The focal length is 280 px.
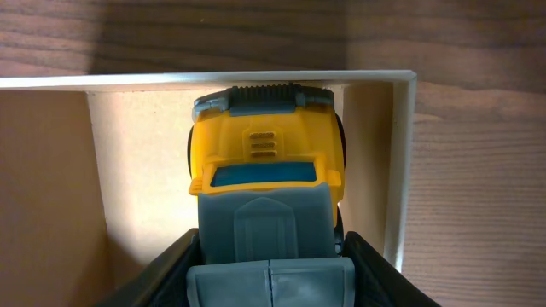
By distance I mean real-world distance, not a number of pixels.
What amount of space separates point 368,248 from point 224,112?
6.1 centimetres

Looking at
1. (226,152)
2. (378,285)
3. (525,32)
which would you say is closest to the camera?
(378,285)

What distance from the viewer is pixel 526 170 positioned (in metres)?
0.189

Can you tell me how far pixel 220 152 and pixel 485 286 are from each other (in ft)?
0.786

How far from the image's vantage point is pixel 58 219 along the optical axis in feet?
0.520

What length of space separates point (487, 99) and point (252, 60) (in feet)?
0.517

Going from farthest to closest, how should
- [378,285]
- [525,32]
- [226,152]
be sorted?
1. [525,32]
2. [226,152]
3. [378,285]

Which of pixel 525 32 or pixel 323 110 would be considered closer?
pixel 323 110

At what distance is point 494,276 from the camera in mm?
206

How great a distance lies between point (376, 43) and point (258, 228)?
155 mm

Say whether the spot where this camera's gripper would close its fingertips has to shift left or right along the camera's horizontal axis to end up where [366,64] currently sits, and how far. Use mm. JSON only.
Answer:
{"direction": "right", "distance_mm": 63}

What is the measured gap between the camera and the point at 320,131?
89mm

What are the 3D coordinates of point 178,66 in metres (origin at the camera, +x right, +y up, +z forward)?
(-0.063, 0.058, 0.188)

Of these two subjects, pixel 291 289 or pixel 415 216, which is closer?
pixel 291 289

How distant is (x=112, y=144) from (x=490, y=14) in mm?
264

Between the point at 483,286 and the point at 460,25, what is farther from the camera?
the point at 483,286

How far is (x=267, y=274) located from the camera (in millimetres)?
71

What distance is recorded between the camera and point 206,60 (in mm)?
186

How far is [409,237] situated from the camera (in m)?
0.204

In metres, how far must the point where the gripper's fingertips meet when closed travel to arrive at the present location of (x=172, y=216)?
0.134

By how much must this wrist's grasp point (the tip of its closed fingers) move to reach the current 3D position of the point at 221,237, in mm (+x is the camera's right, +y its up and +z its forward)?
(-13, 11, -18)

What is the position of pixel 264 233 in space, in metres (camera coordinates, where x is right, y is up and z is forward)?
(-0.002, -0.022, 0.076)

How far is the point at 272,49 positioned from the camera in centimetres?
18.3

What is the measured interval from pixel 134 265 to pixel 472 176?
260 mm

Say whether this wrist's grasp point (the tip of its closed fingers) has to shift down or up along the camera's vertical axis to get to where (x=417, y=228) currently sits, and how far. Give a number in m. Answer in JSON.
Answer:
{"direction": "down", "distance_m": 0.022}

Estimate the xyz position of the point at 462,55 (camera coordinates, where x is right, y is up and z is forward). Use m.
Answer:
(0.124, 0.062, 0.177)

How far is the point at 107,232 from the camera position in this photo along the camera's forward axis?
0.688 ft
